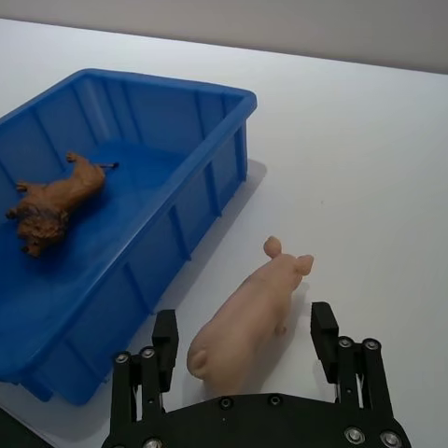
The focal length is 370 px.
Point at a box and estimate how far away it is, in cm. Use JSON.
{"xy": [217, 91], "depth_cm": 28.8}
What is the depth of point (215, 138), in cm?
24.1
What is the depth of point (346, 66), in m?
0.457
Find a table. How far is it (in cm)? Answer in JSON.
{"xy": [422, 178], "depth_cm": 30.2}
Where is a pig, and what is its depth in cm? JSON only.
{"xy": [259, 296], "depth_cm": 18.4}
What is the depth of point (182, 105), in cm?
30.9
